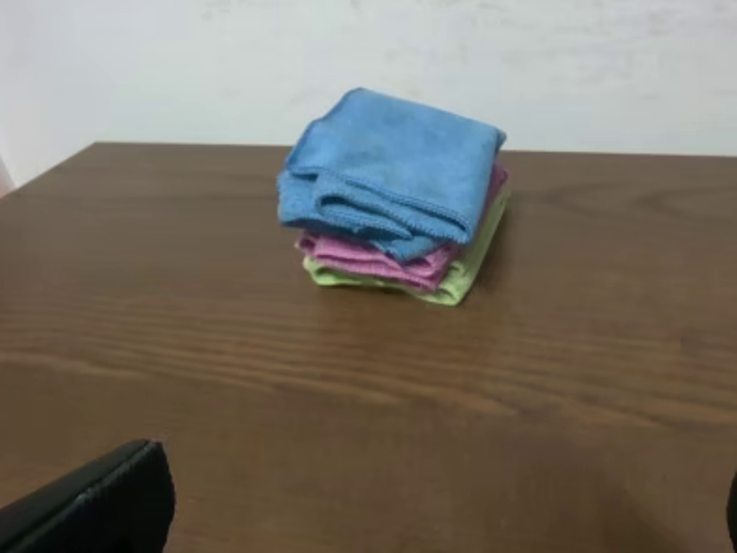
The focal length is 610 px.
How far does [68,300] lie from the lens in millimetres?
468

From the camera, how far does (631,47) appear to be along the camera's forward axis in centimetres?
55.4

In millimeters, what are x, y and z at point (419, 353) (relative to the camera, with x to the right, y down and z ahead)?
(32, 46, 369)

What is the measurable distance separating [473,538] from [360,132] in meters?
0.27

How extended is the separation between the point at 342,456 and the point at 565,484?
0.11 m

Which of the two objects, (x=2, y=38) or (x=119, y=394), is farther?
(x=2, y=38)

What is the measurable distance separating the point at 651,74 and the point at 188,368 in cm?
49.1

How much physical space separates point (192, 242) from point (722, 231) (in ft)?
1.38

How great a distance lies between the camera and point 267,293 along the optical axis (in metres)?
0.44

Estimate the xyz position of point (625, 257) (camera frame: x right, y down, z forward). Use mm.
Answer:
(187, -14, 425)

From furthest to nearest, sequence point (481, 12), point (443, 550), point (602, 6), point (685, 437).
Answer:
point (481, 12)
point (602, 6)
point (685, 437)
point (443, 550)

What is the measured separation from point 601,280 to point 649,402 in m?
0.12

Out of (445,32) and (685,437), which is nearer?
(685,437)

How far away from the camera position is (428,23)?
0.61m

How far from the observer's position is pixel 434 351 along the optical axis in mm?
367

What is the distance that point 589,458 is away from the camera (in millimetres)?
287

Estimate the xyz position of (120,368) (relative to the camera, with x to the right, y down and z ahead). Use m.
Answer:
(-0.149, 0.056, 0.393)

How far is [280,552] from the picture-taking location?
0.896ft

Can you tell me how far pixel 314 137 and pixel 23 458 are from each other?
0.24m

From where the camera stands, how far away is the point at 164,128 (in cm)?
77.5

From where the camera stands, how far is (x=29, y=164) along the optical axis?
0.88 meters

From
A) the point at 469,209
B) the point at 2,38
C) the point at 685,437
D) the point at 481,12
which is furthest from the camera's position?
the point at 2,38
